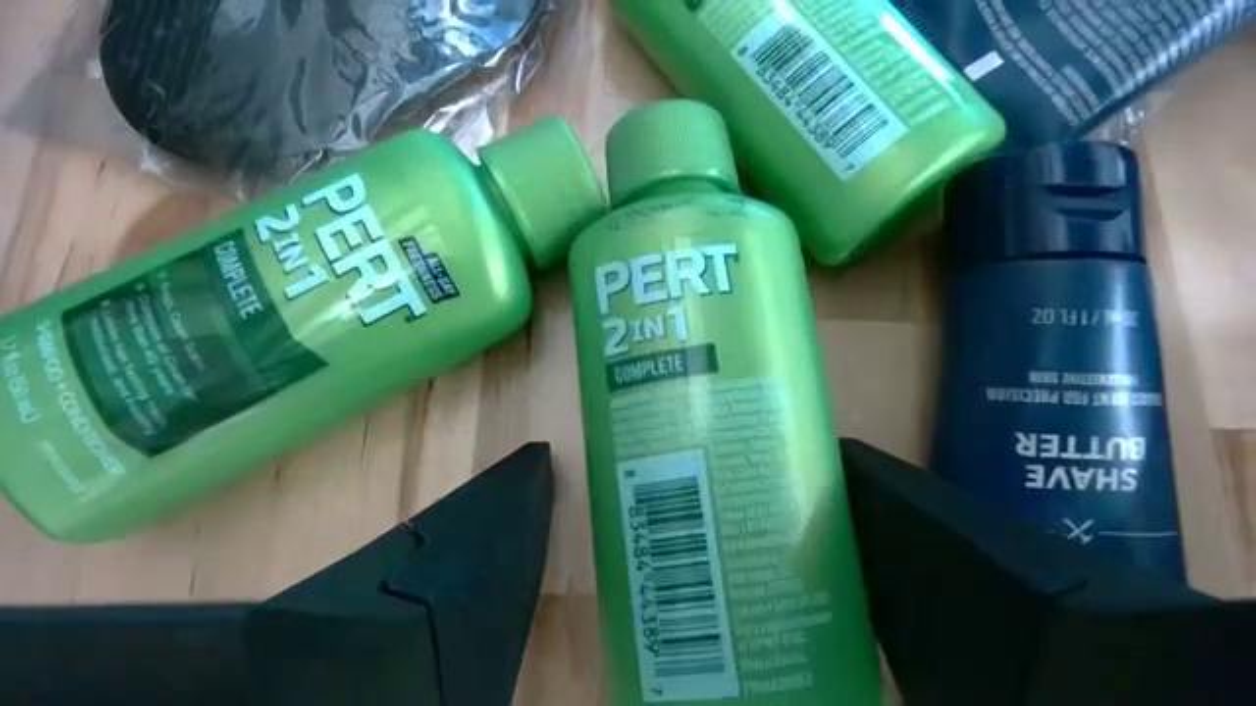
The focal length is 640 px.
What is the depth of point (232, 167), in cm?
12.0
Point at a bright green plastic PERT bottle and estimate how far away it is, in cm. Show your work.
Location: (717, 452)
Endpoints: (583, 421), (829, 398)
Size in the image = √((829 − 583)² + (421 − 398)²) = 247 px
Physical size ≈ 3.7 cm
Distance = focal length × physical size / size in the image = 640 × 3.7 / 247 = 9.6 cm
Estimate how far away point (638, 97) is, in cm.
13.1
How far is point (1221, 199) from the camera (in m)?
0.126
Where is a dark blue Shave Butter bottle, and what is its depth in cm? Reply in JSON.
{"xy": [1052, 373], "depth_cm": 9.4}
